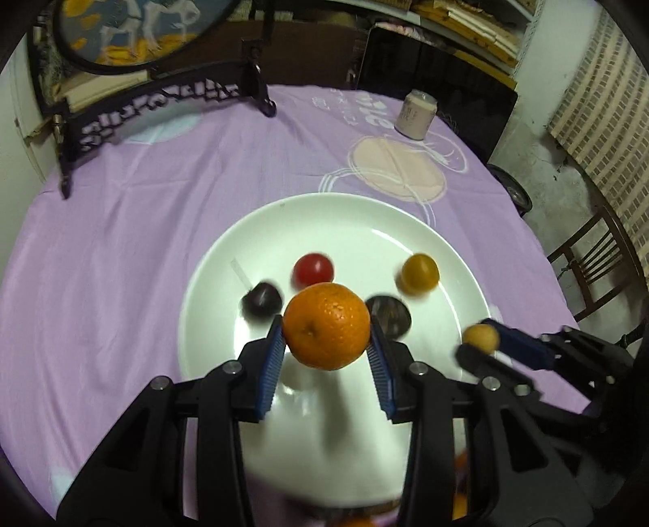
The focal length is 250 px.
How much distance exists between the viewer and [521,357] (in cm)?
10.9

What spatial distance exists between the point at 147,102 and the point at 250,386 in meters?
0.440

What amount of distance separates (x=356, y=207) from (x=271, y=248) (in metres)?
0.092

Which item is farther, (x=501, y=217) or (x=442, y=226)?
(x=501, y=217)

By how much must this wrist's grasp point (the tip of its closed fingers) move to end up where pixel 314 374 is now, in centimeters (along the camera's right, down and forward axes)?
(-0.7, 5.2, 3.8)

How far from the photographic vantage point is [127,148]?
28.0cm

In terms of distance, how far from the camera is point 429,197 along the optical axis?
321 mm

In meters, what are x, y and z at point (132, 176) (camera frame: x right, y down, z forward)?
(-0.258, -0.109, 0.249)

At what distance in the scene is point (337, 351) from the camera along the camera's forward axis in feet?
0.318

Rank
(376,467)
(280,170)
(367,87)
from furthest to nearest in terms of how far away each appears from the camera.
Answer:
1. (367,87)
2. (280,170)
3. (376,467)

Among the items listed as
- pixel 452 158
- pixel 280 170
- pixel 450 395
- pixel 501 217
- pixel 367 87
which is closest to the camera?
pixel 450 395

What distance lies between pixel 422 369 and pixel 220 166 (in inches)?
11.84

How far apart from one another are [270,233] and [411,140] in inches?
14.26

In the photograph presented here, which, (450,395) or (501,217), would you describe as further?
(501,217)

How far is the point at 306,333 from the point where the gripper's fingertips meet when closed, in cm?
3.2

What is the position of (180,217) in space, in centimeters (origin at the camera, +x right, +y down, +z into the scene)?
(-14.8, -4.1, 22.5)

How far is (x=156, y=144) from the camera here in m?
0.293

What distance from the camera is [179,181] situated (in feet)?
0.837

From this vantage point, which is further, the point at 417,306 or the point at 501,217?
the point at 501,217

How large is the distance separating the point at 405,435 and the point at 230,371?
0.157 meters

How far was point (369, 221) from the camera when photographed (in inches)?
9.63

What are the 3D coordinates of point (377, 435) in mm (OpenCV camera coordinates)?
(39, 133, 149)

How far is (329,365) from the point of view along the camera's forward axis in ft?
0.329

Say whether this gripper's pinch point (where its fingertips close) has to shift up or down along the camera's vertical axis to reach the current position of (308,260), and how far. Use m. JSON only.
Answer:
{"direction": "up", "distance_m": 0.032}

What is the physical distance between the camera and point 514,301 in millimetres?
248

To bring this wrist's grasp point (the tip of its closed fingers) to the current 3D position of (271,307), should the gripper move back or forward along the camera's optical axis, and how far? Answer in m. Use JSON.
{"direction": "forward", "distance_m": 0.040}

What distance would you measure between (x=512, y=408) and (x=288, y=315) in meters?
0.096
